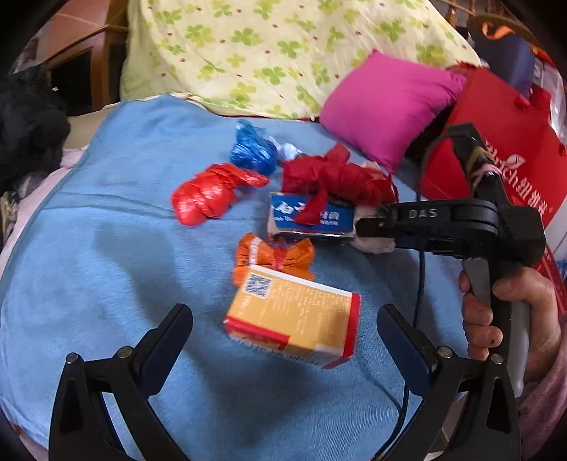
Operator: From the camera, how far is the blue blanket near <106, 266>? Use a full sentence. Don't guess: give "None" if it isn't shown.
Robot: The camera is separated from the blue blanket near <106, 266> by 16.8 cm.
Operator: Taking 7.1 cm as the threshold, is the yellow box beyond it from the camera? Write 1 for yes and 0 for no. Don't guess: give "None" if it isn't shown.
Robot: 1
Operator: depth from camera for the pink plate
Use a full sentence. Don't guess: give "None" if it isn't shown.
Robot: None
